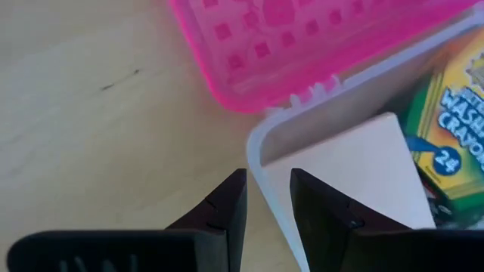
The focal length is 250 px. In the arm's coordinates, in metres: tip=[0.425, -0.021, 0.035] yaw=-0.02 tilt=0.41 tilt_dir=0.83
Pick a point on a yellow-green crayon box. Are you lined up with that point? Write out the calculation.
Yellow-green crayon box: pixel (448, 128)
Spot straight below the gripper: (253, 173)
Offset right in the image ~ 0.105 m
Offset up in the image ~ 0.024 m
Image right, in the arm's axes = (cos(yaw), sin(yaw)) = (cos(-0.02), sin(-0.02)) = (1.000, -0.020)
Image up, in the arm's axes = (-sin(yaw), cos(yaw)) = (0.020, 1.000)
Move = offset right * image right + offset up * image up = 0.105 * (1.000, -0.020) + 0.024 * (0.020, 1.000) = (0.105, 0.022) m
Goal = tip + move = (0.425, -0.021) + (0.105, 0.022) = (0.530, 0.001) m
Length of the move = sqrt(0.105**2 + 0.022**2) = 0.107 m
Lined up (within 0.02 m)? 0.107 >= 0.02, so no
